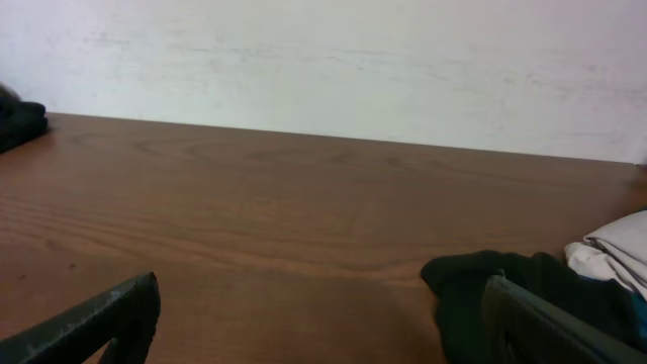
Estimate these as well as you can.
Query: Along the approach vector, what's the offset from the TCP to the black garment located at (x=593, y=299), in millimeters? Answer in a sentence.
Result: Only counting the approach direction, the black garment located at (x=593, y=299) is forward of the fingertip plane by 145 mm.
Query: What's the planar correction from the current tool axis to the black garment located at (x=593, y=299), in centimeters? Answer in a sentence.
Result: The alignment correction needed for the black garment located at (x=593, y=299) in the gripper's frame is 23.8 cm to the right and 14.1 cm down.
